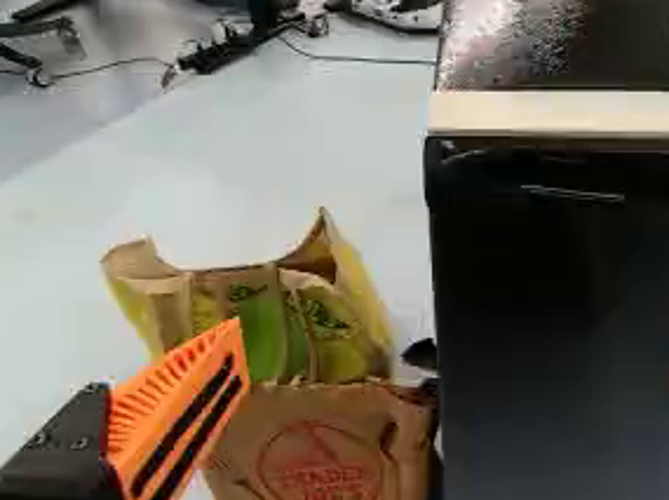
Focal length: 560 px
Q: If you measured from the camera, would the paper bags located at 315,473 or the closed fridge located at 590,423 be closer?
1) the closed fridge
2) the paper bags
A: 1
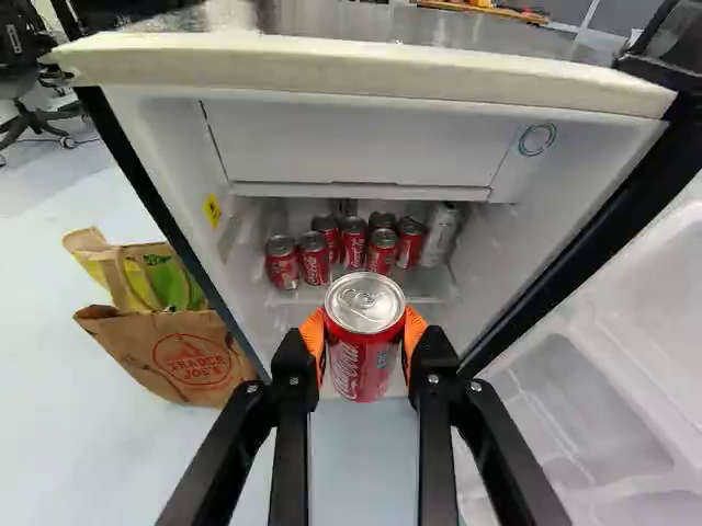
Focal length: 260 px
Q: If you measured from the camera, would the spot at 305,368 or the red can located at 363,339 be closer?
1) the spot at 305,368
2) the red can located at 363,339
A: 1
